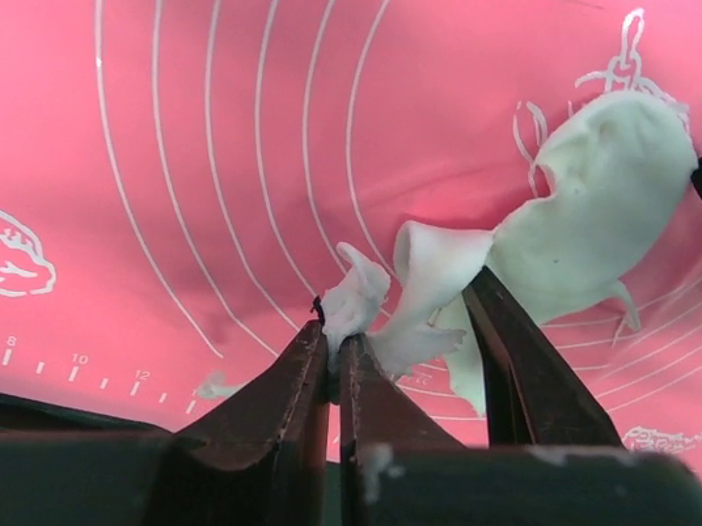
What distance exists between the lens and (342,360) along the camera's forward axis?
11.9cm

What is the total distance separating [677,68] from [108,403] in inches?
7.88

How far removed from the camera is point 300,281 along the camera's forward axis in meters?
0.173

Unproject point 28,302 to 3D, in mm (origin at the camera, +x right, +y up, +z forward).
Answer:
(-92, -11, 161)

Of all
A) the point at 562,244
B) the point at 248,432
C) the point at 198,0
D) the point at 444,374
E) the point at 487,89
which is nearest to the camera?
the point at 248,432

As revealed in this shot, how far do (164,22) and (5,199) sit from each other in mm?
61

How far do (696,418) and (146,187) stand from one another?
0.249 metres

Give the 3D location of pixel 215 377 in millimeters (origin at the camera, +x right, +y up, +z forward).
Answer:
(-45, -38, 189)

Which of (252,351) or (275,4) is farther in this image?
(252,351)

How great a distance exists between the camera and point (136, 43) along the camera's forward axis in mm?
129

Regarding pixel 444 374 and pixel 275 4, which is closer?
pixel 275 4

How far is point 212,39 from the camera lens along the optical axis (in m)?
0.131

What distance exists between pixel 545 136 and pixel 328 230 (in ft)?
0.218

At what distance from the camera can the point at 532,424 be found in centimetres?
11.4

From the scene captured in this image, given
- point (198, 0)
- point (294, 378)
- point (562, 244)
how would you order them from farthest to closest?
point (562, 244), point (198, 0), point (294, 378)

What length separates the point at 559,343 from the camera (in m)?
0.207

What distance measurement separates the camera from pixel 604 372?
22.0cm

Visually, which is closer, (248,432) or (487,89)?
(248,432)

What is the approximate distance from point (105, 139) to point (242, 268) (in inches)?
2.01

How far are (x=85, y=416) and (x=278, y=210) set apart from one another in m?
0.101

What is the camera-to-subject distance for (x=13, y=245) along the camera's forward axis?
151 millimetres

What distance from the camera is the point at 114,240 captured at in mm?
155

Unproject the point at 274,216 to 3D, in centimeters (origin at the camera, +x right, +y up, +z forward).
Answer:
(-2.1, 1.3, 15.9)
